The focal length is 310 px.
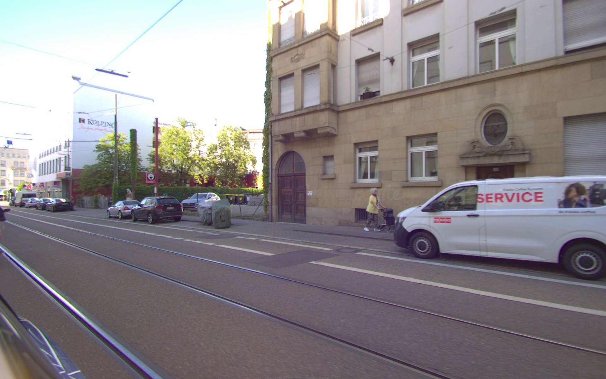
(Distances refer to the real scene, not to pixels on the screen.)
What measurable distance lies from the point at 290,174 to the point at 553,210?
1185cm

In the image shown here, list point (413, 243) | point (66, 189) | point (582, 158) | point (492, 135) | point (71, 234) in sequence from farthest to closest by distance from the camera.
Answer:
point (66, 189) → point (71, 234) → point (492, 135) → point (582, 158) → point (413, 243)

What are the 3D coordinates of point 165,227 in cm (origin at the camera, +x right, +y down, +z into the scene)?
(-708, 202, 1674)

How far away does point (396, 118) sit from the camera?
41.1 feet

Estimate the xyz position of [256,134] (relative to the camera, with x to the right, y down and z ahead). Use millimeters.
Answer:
(-9740, -12068, 72659)

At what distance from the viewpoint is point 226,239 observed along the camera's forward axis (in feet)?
37.3

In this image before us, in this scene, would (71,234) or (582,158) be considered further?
(71,234)

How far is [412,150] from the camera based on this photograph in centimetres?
1243

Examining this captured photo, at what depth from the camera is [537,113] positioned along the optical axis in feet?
31.5

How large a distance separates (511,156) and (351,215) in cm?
628

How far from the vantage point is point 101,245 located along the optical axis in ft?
32.4

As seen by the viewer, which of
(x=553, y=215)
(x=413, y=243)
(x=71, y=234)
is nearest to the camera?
(x=553, y=215)

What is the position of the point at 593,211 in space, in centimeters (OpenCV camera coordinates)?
(548, 41, 584)

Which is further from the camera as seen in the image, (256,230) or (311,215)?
(311,215)

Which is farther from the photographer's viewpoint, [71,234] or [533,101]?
[71,234]

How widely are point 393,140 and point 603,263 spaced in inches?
306

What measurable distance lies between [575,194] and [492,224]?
1526mm

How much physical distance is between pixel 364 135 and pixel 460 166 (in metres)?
4.05

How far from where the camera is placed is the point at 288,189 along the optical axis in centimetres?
1685

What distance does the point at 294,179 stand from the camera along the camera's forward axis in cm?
1650

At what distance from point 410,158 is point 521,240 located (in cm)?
633

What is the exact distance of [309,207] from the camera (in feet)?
50.8

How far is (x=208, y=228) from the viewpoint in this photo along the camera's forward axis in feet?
49.7
